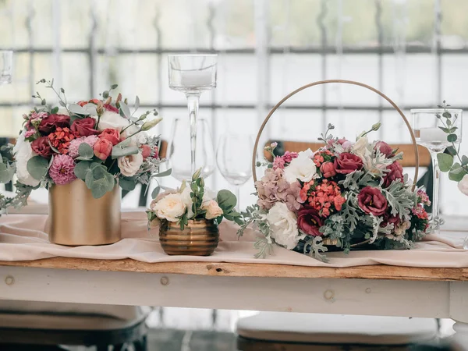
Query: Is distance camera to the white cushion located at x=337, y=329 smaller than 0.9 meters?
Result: No.
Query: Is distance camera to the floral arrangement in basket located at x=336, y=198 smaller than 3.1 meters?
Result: Yes.
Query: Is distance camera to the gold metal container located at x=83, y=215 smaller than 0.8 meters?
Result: No.
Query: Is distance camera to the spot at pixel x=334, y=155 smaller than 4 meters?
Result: Yes.
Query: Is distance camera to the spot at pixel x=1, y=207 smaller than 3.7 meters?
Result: Yes.
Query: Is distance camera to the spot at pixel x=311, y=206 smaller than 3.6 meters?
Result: Yes.
